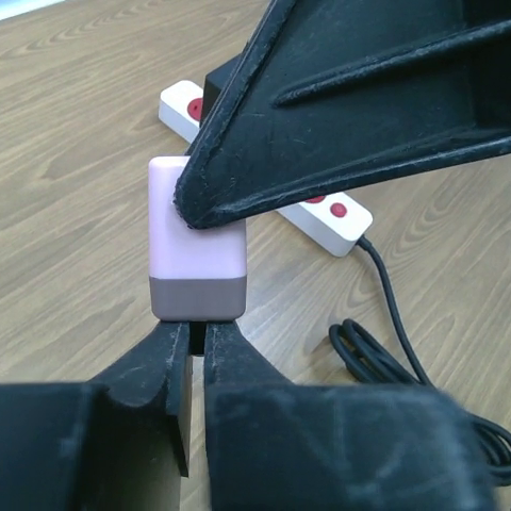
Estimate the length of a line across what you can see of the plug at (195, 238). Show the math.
Real size ~ 2.8 cm
Edges: (148, 238), (246, 238)
Size in the image = 246 - 148 = 98 px
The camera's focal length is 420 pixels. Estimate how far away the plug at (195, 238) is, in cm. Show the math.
Depth = focal length * real size / size in the image = 420 * 2.8 / 98 = 12.0 cm
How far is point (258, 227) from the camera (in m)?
0.400
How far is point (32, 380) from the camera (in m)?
0.103
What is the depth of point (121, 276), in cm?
35.2
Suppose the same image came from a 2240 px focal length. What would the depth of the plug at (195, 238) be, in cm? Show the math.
Depth = focal length * real size / size in the image = 2240 * 2.8 / 98 = 64.0 cm
